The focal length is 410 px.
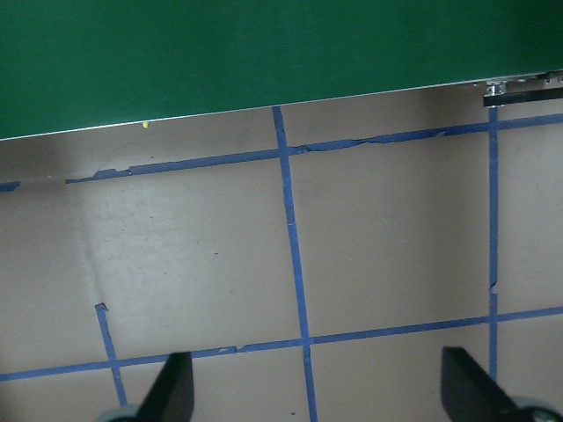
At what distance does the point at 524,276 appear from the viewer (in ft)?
1.658

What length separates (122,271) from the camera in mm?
493

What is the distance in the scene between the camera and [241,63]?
36.7cm

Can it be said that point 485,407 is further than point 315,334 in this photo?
No

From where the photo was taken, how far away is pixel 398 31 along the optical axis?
0.364 meters

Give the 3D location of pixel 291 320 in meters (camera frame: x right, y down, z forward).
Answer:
(0.008, 0.139, 0.513)

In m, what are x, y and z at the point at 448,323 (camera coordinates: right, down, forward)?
(0.208, 0.144, 0.519)

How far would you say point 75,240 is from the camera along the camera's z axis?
1.584 ft

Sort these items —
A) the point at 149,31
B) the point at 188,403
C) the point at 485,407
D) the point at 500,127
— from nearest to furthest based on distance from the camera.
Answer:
1. the point at 485,407
2. the point at 188,403
3. the point at 149,31
4. the point at 500,127

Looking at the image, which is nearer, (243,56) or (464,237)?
(243,56)

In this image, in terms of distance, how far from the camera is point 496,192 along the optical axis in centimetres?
47.9

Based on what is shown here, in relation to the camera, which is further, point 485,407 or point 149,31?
point 149,31

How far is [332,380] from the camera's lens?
0.534 metres

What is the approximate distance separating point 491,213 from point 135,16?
436mm

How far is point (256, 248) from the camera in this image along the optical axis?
49.0cm

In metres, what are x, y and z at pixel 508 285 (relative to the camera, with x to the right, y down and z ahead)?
(0.280, 0.094, 0.508)

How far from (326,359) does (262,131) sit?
0.987ft

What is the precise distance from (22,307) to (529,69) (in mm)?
618

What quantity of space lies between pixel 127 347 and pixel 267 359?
180 mm

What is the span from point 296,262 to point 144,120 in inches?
9.35

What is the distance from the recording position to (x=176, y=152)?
0.461m

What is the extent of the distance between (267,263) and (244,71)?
229 mm

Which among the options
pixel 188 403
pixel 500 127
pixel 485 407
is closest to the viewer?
pixel 485 407
